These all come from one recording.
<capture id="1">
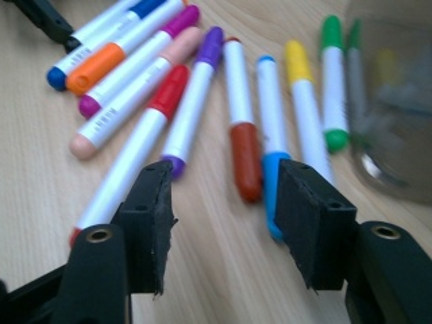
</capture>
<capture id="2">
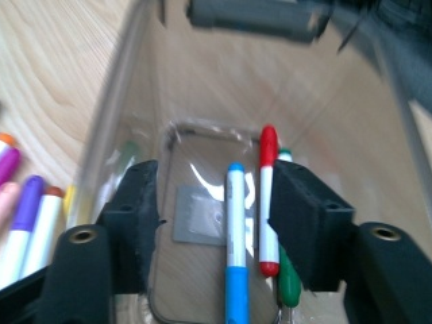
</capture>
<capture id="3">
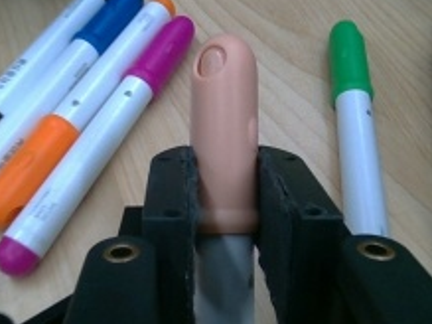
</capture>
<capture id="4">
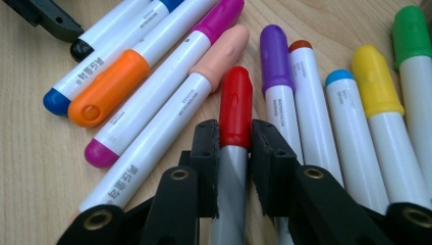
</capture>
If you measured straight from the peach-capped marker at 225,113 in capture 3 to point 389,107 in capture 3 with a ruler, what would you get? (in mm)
125 mm
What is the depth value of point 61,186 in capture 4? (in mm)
104 mm
